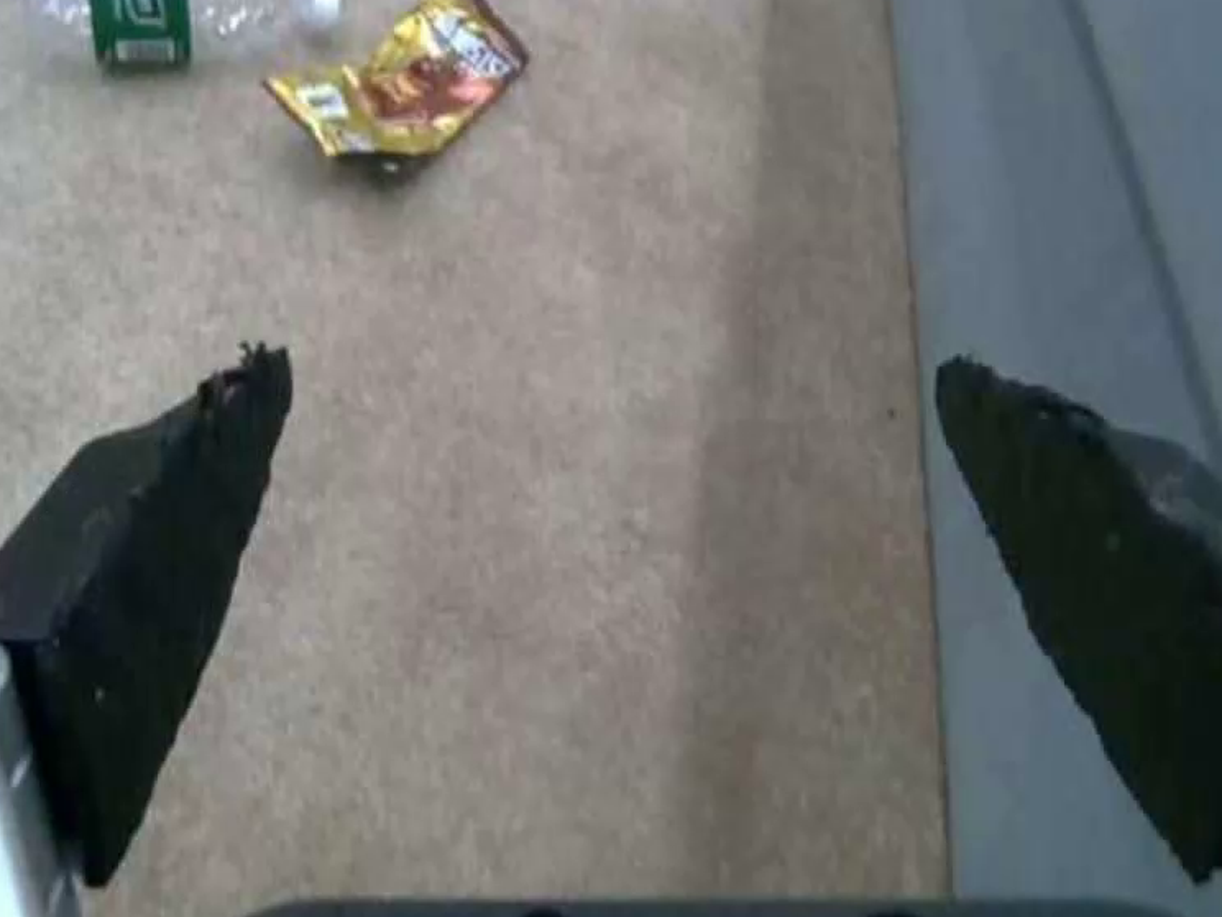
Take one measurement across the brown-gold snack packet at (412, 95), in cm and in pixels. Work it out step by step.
Actual size: about 7.7 cm
Edge pixels: (381, 44), (444, 146)
Size in the image = sqrt((444 - 381)^2 + (146 - 44)^2) = 120 px
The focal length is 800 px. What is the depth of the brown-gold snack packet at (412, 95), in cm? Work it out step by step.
Distance from the camera = focal length * actual size / size in the image = 800 * 7.7 / 120 = 51.3 cm
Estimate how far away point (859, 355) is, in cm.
51.2
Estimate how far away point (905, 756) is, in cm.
37.4
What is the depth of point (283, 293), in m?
0.434
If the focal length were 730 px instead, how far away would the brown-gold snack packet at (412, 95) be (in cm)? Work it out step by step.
Distance from the camera = focal length * actual size / size in the image = 730 * 7.7 / 120 = 46.8 cm
